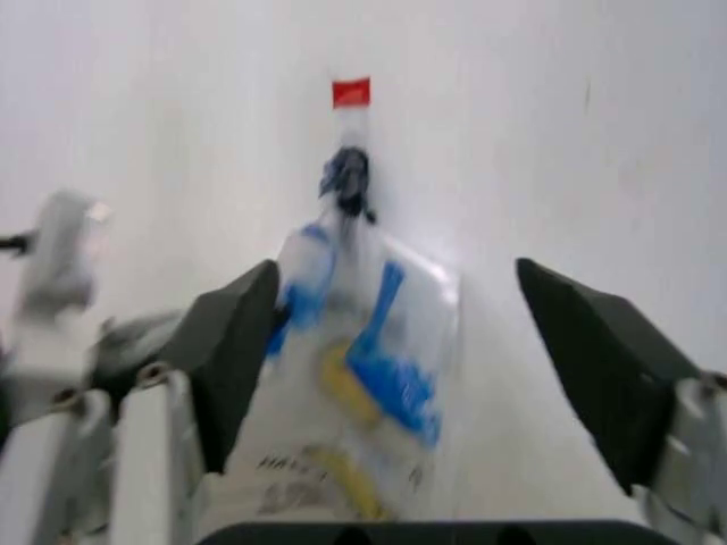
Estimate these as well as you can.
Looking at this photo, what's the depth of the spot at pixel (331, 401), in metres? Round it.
0.55 m
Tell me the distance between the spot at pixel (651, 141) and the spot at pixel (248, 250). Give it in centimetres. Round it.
51 cm
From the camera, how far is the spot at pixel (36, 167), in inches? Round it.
25 in
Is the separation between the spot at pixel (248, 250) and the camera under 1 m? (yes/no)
Yes
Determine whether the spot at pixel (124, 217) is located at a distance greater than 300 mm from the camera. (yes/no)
Yes
